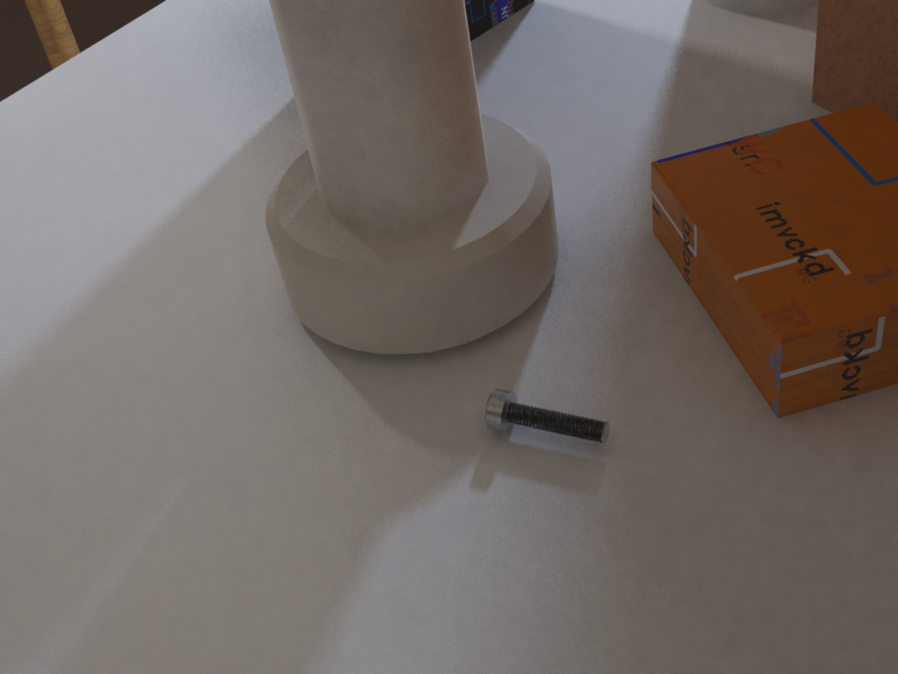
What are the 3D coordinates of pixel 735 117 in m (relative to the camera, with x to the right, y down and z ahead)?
(0.101, -0.078, 0.420)

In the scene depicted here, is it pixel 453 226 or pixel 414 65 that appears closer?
pixel 414 65

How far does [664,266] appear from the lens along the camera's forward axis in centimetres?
36.5

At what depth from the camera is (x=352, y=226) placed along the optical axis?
1.129 feet

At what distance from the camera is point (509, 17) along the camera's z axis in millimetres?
500

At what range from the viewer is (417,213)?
0.336m

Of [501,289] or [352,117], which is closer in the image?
[352,117]

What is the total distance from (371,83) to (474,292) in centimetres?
6.6

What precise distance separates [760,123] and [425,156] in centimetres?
14.9

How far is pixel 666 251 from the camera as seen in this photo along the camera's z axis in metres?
0.369

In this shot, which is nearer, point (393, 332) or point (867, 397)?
point (867, 397)

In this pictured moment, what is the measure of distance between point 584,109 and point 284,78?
130 mm

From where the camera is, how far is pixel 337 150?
326 millimetres

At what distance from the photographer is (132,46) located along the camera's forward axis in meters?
0.531

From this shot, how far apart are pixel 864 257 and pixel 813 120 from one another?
0.067 meters

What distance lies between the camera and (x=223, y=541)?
309 millimetres

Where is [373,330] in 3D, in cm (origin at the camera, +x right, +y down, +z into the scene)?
(-2.2, -0.2, 34.2)
